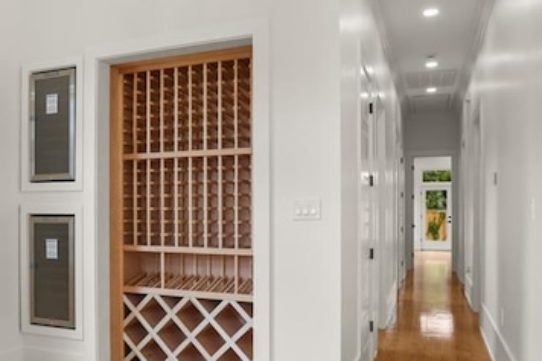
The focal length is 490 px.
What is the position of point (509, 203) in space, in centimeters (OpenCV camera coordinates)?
(160, 17, 344)

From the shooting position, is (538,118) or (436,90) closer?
(538,118)

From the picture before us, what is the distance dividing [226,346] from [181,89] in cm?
172

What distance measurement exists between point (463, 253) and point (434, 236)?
6.91 m

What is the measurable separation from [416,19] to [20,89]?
3576 mm

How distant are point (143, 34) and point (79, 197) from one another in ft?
3.73

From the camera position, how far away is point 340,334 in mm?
2583

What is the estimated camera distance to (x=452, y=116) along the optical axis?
9437 millimetres

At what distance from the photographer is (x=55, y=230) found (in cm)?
322

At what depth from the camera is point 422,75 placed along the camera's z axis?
6.95 m

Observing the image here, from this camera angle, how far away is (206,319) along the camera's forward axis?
3086 millimetres

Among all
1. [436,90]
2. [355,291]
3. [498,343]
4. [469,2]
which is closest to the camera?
[355,291]

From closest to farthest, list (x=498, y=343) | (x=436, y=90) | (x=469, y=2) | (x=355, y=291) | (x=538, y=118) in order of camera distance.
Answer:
(x=538, y=118), (x=355, y=291), (x=498, y=343), (x=469, y=2), (x=436, y=90)

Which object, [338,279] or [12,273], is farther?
[12,273]

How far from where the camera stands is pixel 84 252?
3120 millimetres

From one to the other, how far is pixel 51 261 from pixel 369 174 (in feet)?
8.04

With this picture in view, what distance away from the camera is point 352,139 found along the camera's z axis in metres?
3.02

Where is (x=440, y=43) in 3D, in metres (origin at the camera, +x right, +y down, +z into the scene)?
(1.83, -1.48, 5.58)

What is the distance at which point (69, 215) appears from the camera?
3.18m

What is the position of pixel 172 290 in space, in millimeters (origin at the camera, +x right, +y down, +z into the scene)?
(-667, 743, 3207)

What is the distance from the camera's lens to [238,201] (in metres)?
3.16

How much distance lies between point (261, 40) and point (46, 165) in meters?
1.70

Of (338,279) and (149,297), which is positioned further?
(149,297)
